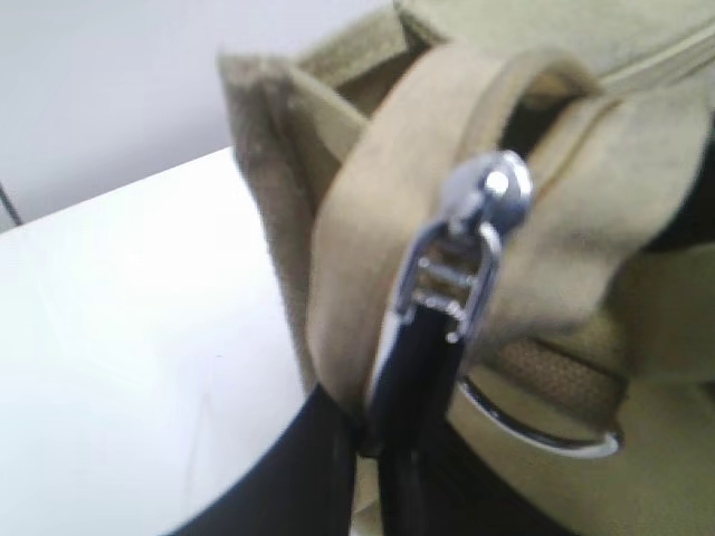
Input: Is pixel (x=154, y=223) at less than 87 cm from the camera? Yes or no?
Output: Yes
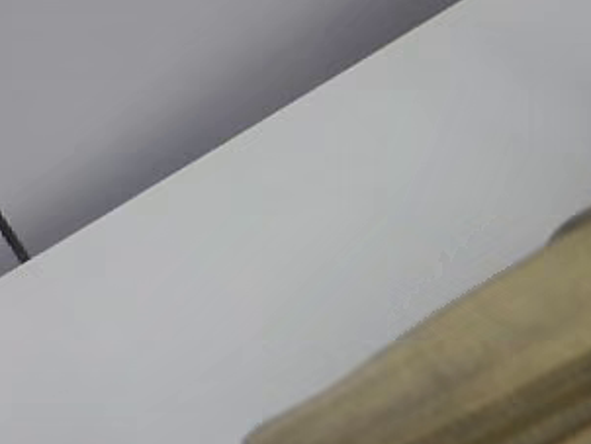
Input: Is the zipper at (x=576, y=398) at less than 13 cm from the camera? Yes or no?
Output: Yes
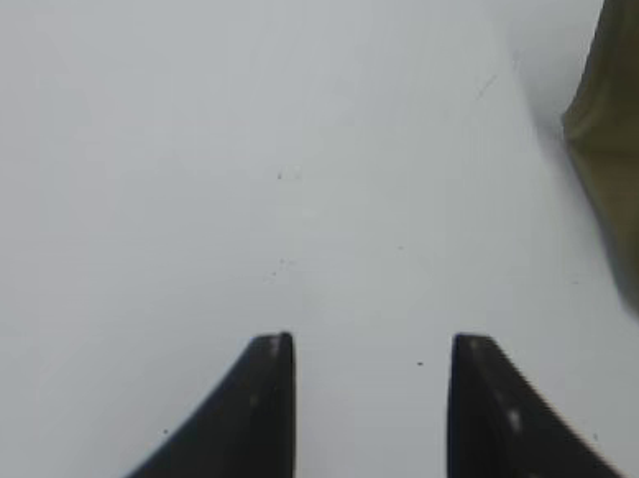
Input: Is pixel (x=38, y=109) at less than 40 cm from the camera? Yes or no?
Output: No
